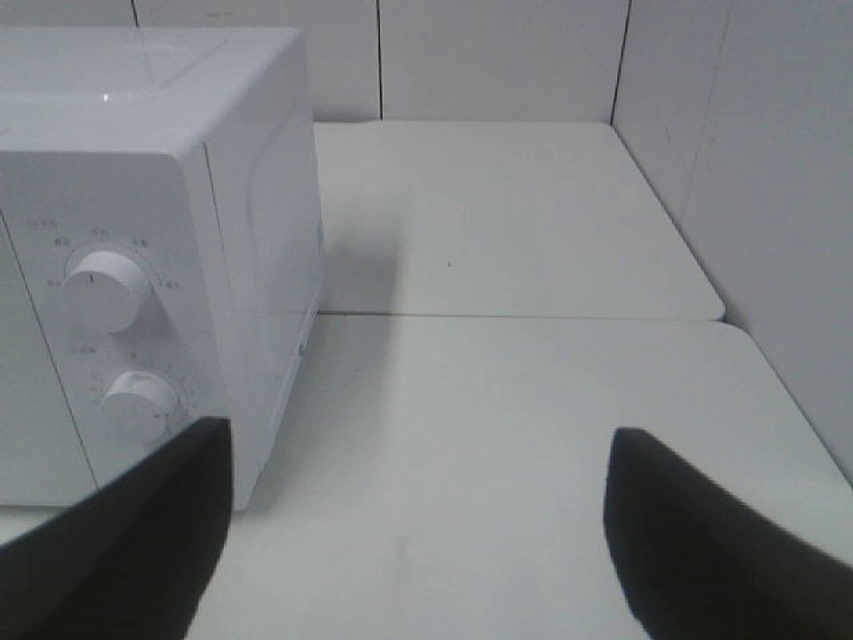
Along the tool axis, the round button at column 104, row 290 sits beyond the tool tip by 202mm.
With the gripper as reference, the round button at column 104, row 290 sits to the left.
